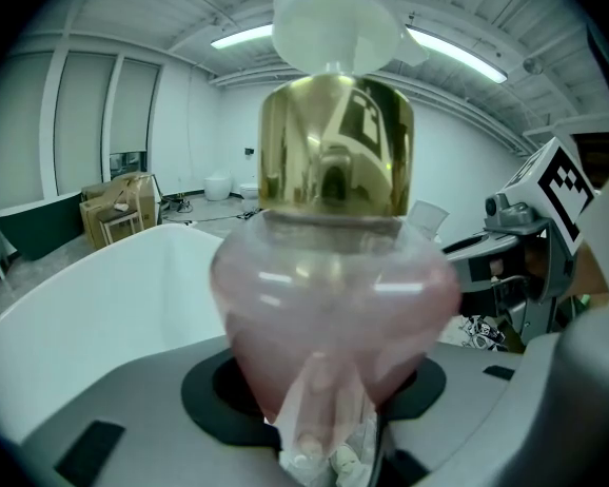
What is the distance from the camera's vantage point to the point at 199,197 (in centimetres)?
308.9

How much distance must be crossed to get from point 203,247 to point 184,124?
12.071ft

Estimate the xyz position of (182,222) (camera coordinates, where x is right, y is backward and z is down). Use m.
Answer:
(-1.631, -1.865, -0.281)

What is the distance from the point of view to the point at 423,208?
5.187ft

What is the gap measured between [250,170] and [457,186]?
4.101 m

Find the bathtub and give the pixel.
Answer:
(91, 292)

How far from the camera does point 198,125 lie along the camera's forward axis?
8.731 feet

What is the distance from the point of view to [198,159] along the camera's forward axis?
3032 millimetres

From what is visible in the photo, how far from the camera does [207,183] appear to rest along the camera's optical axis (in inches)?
111.71

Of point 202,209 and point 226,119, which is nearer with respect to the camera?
point 202,209

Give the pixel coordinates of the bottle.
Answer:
(334,292)

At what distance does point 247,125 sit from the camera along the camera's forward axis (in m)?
2.882

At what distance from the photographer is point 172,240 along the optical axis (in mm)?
550

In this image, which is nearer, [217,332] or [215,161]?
[217,332]

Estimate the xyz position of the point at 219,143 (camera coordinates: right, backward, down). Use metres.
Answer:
(-2.024, -3.227, -2.360)

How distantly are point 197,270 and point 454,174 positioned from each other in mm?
3596

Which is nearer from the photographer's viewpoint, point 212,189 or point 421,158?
point 421,158

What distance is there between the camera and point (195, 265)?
0.534 m

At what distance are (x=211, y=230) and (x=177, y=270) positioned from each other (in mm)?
1463
